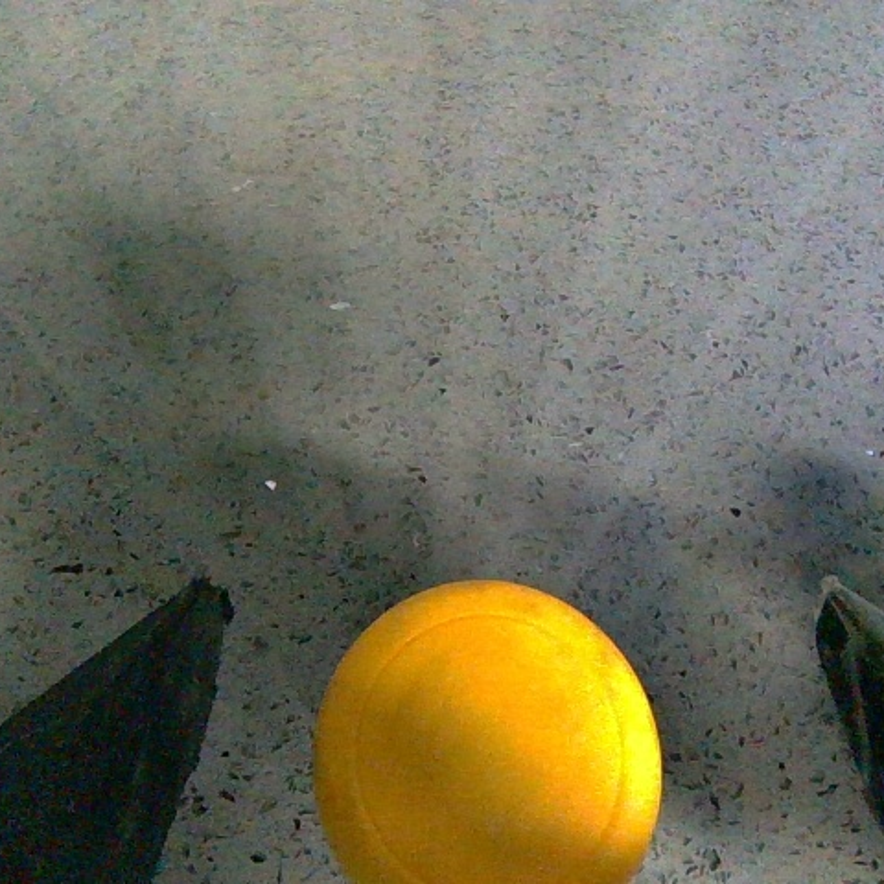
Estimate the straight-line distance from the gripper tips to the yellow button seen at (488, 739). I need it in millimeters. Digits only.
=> 28
